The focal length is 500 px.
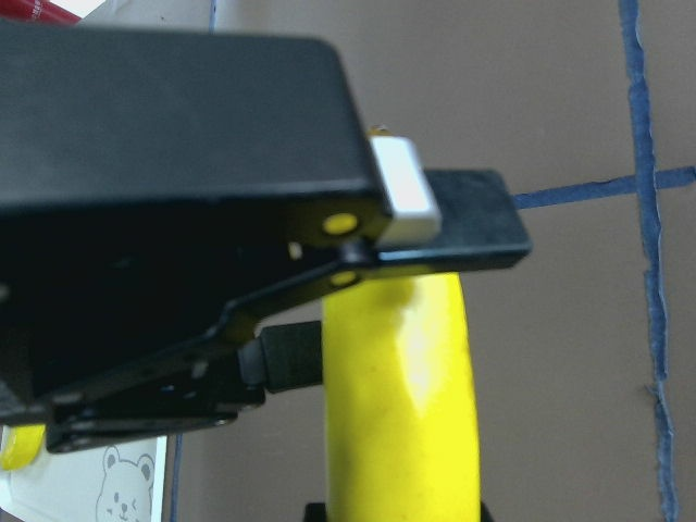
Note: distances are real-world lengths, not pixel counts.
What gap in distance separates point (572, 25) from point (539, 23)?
2.1 centimetres

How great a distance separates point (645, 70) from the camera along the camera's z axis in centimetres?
27.9

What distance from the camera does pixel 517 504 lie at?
28.5cm

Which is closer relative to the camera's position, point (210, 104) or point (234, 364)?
point (210, 104)

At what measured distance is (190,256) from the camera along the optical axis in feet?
0.241

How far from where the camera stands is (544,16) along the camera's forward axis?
0.319 m

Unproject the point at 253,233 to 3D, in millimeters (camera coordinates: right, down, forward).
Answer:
(-12, -3, 65)

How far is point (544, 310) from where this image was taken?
0.292 metres

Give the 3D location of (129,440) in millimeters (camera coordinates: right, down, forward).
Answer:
(-58, 48, 133)

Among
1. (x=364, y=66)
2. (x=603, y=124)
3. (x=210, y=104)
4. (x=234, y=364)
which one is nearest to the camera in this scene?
(x=210, y=104)

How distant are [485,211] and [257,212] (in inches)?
1.77

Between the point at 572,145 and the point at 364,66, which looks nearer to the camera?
the point at 572,145

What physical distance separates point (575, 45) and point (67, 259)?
32.5 cm

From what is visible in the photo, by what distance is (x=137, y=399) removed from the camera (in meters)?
0.118

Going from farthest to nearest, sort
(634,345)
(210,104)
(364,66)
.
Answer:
(364,66)
(634,345)
(210,104)

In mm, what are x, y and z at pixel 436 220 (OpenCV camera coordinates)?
(14, -6, 78)

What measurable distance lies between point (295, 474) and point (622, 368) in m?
0.247

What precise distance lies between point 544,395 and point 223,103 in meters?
0.275

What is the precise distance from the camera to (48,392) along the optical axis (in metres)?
0.090

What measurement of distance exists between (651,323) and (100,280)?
27.0cm

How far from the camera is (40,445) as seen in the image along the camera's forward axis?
2.100 ft

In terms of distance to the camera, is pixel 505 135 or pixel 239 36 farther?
pixel 505 135

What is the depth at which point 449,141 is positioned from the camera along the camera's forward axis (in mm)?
347
